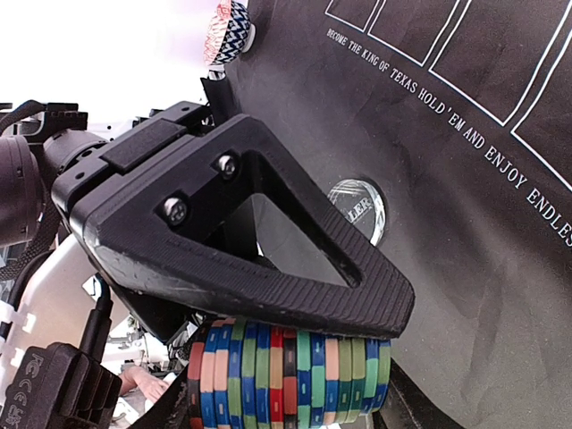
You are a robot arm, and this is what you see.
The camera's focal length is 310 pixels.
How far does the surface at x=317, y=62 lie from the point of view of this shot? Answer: Roughly 10.9 inches.
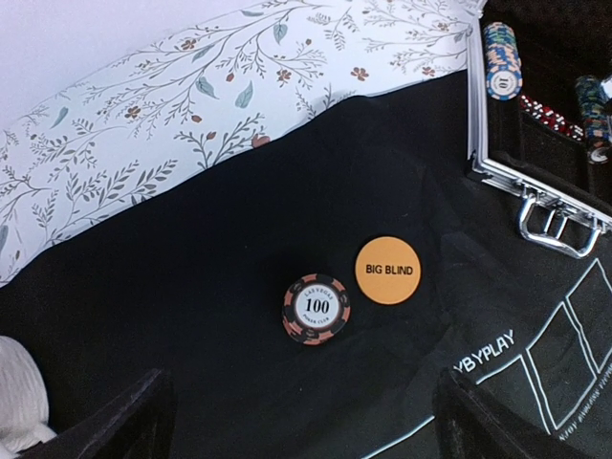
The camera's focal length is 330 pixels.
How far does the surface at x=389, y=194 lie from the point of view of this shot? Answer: Roughly 9.6 inches.
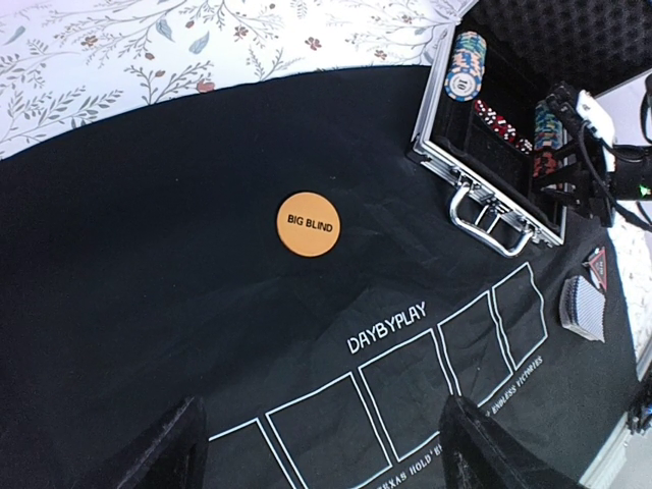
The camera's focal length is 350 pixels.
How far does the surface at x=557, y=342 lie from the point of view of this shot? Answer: Roughly 13.0 inches.
